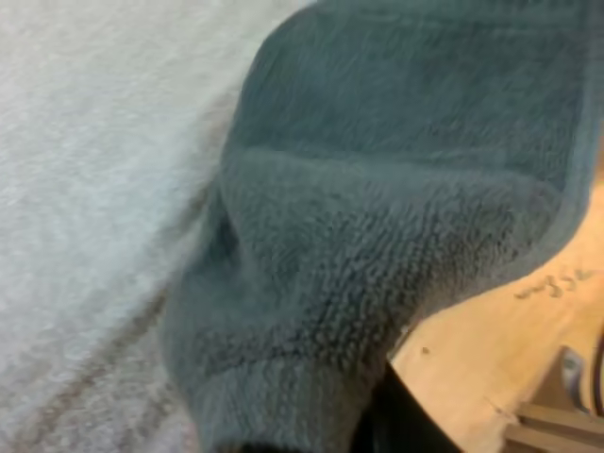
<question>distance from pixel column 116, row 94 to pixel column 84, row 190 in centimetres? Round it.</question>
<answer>7</answer>
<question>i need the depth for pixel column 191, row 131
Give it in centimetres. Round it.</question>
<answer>38</answer>
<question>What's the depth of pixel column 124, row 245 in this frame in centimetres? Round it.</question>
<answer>36</answer>
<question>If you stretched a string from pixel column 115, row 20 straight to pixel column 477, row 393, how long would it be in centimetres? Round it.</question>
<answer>35</answer>
